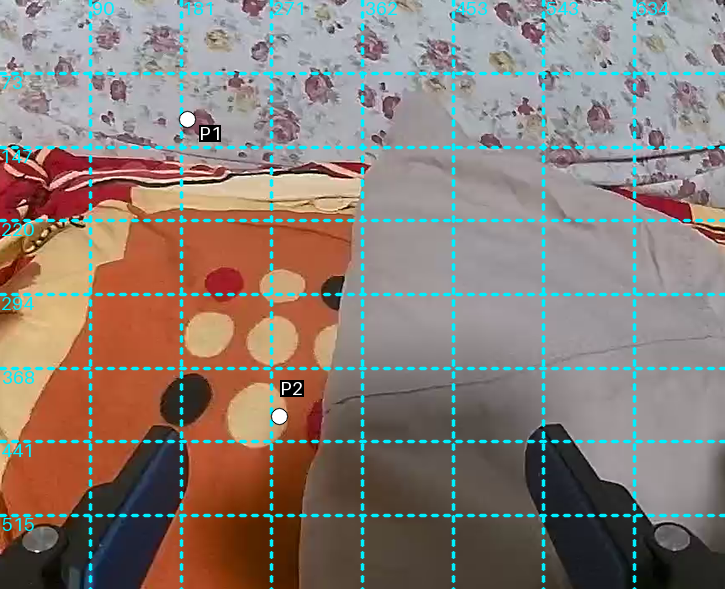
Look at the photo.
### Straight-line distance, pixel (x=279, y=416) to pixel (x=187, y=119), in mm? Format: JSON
{"value_mm": 312}

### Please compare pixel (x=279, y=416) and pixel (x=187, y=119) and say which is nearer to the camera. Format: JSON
{"value": "pixel (x=279, y=416)"}

